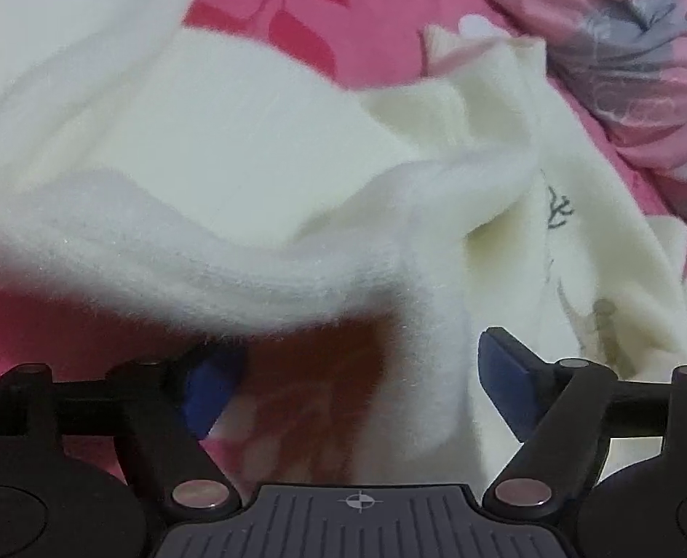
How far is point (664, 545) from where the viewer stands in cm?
5.1

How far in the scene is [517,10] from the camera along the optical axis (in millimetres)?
461

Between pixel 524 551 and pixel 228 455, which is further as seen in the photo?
pixel 228 455

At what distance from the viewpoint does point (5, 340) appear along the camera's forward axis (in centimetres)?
11.5

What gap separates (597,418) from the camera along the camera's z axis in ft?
0.264

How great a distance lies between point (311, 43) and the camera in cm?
26.7

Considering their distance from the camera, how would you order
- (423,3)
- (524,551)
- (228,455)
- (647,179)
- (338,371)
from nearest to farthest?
(524,551) → (228,455) → (338,371) → (423,3) → (647,179)

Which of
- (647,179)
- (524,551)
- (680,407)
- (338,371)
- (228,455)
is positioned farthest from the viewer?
(647,179)

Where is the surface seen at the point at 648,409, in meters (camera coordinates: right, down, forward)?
(0.052, 0.024, 0.083)

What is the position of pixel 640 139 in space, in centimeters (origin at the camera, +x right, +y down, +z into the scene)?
(34.4, -15.4, 55.1)

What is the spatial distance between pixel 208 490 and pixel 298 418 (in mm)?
94

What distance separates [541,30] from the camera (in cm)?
47.1

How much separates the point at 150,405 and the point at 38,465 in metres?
0.024

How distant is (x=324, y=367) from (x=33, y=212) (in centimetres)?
10.2

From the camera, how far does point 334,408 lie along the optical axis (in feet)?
0.538

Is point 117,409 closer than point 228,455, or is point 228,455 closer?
point 117,409

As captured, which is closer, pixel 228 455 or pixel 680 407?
pixel 680 407

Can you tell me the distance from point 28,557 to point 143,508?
0.017 meters

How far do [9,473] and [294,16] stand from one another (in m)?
0.264

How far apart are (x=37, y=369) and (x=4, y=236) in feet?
0.086

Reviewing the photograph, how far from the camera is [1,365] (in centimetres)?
11.3

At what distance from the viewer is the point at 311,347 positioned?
166mm

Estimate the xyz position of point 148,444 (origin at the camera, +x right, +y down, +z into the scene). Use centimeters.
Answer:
(-2.9, 2.5, 7.5)
